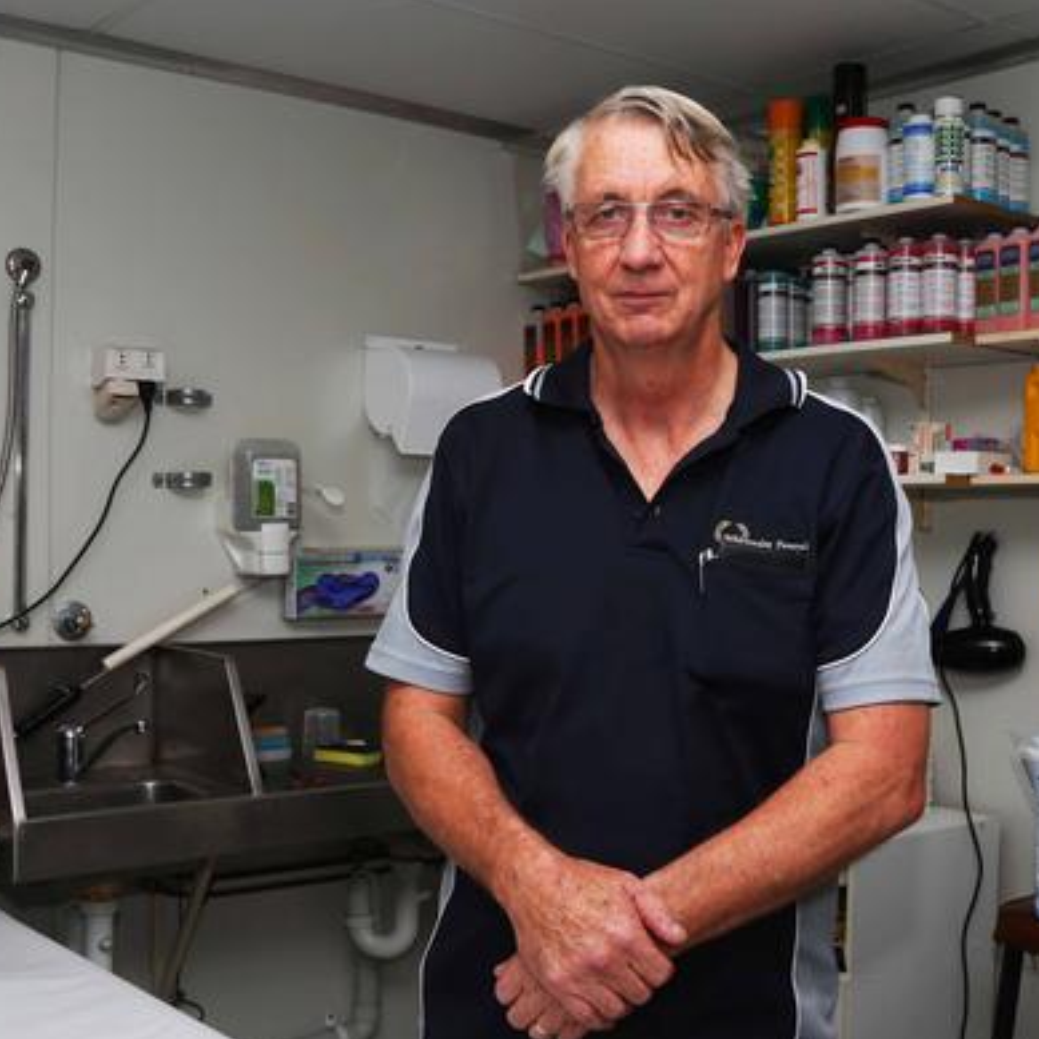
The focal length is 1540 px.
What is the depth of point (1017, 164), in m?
2.891
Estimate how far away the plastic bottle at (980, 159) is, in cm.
278.7
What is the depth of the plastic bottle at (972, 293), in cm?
280.5
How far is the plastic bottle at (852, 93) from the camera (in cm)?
296.9
